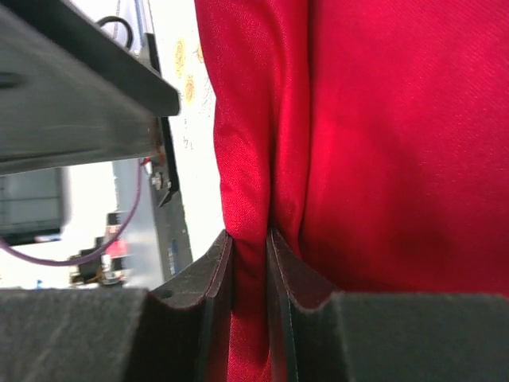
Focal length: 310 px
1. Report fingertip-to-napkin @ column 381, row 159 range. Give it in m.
It's 0.071 m.
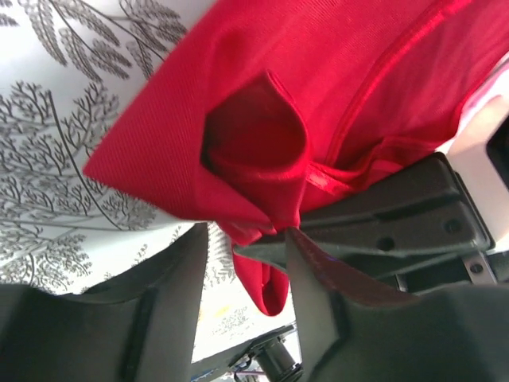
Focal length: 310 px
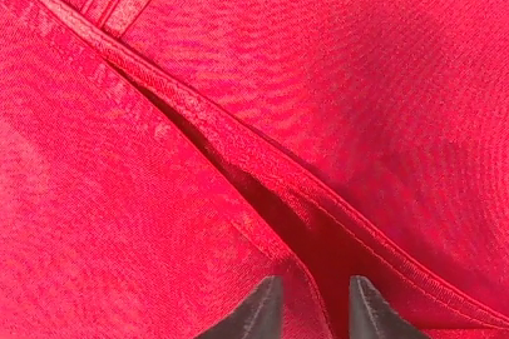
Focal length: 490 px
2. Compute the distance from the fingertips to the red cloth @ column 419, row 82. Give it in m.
0.068 m away.
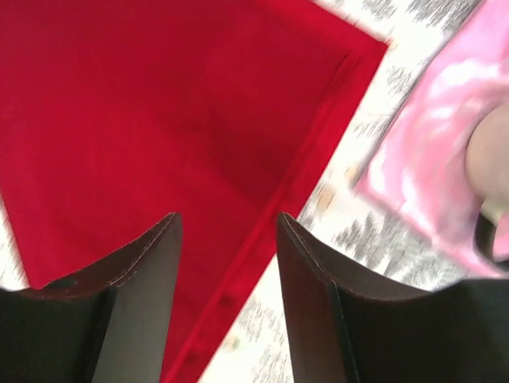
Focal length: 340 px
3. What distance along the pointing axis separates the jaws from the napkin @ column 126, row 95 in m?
Around 0.143 m forward.
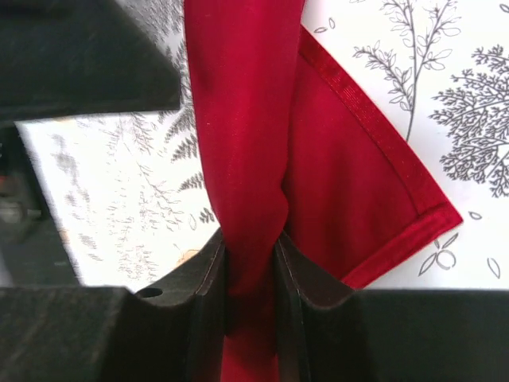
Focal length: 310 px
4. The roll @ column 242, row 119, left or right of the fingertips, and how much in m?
About 0.003 m to the left, I think.
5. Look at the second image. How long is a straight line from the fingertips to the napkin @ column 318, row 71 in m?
That's about 0.078 m.
